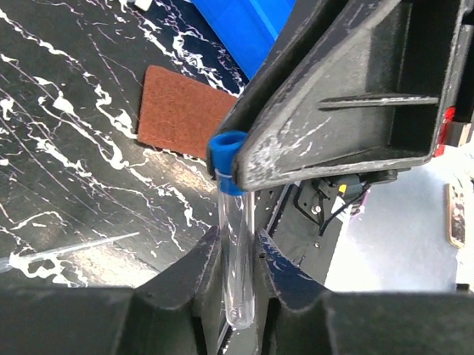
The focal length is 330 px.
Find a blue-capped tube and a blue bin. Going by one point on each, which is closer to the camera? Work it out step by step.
Blue-capped tube: at (235, 203), depth ≈ 11.5 cm
Blue bin: at (246, 14), depth ≈ 41.9 cm
Depths: 11.5 < 41.9
Answer: blue-capped tube
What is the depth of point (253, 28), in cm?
42.6
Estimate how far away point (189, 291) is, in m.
0.077
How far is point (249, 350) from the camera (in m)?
0.407
